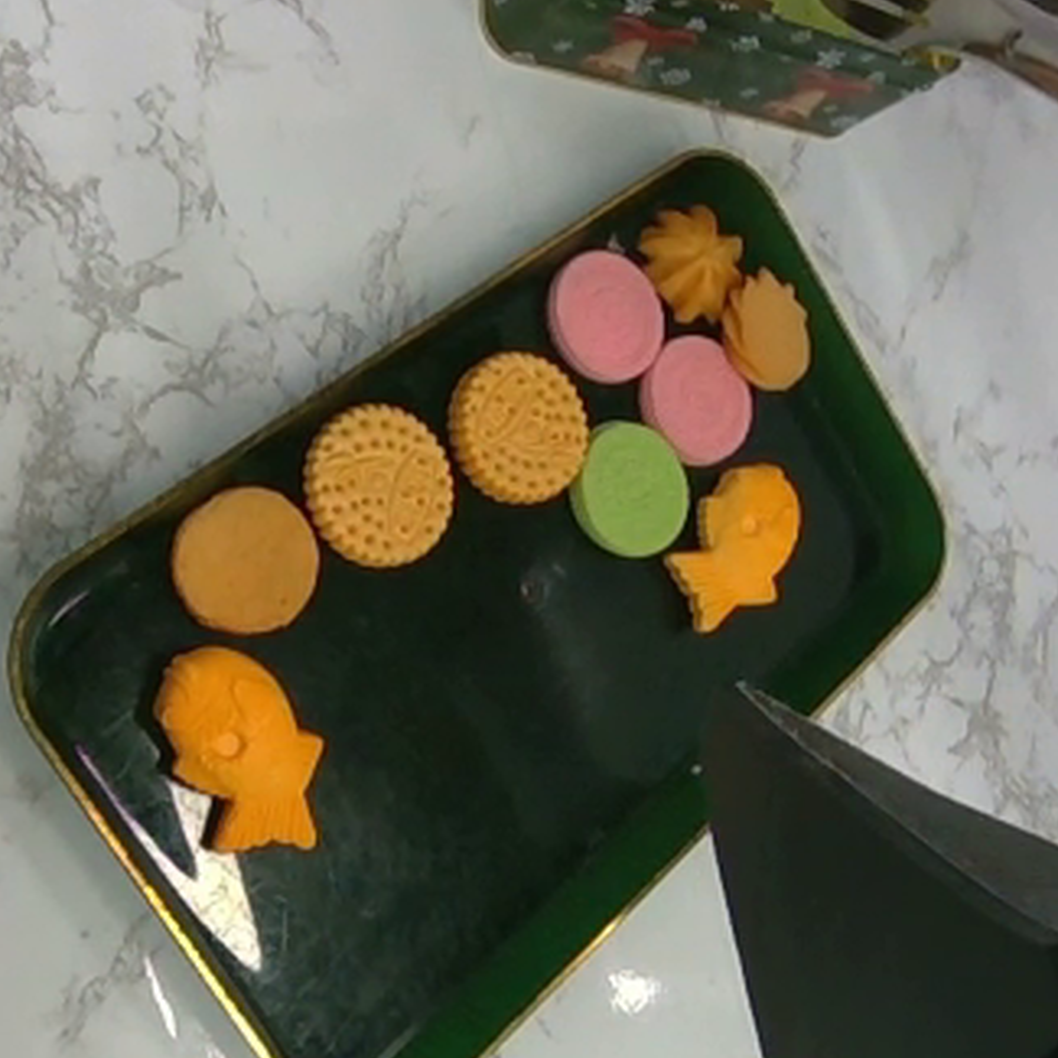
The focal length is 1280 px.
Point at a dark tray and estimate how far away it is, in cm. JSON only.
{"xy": [506, 691], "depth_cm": 39.8}
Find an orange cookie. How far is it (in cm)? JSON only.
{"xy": [245, 561], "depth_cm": 35.6}
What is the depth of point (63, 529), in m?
0.348
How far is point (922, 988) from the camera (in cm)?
9.2
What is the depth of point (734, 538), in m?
0.427
